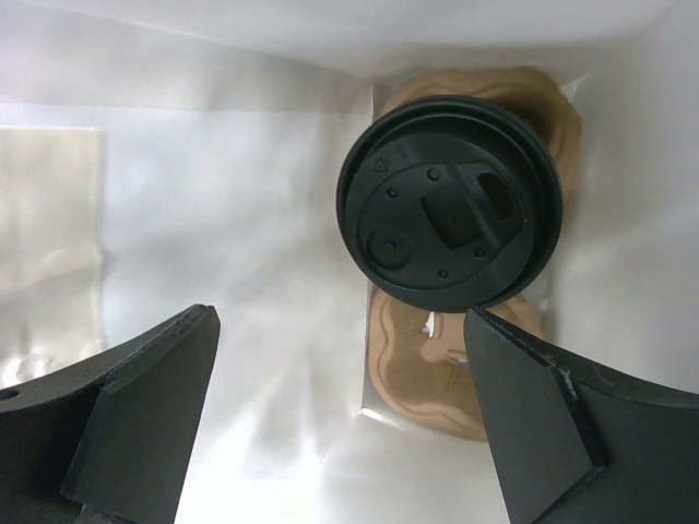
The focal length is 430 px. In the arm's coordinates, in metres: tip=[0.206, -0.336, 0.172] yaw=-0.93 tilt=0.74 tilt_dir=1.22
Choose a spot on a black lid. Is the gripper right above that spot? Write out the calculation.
Black lid: at (450, 212)
Spot straight below the gripper: (390, 278)
Offset right in the picture ≈ 0.025 m
Offset up in the picture ≈ 0.031 m
Picture right, in the arm's axes = (cos(yaw), sin(yaw)) = (cos(-0.93), sin(-0.93)) = (0.598, -0.802)
Picture up, in the arm's axes = (-sin(yaw), cos(yaw)) = (0.802, 0.598)
Move = offset right × picture right + offset up × picture up = 0.025 × (0.598, -0.802) + 0.031 × (0.802, 0.598) = (0.040, -0.002) m
New position = tip + move = (0.206, -0.336) + (0.040, -0.002) = (0.246, -0.338) m
Distance to move = √(0.040² + (-0.002)²) = 0.040 m
Lined up (within 0.02 m)? 0.040 ≥ 0.02, so no
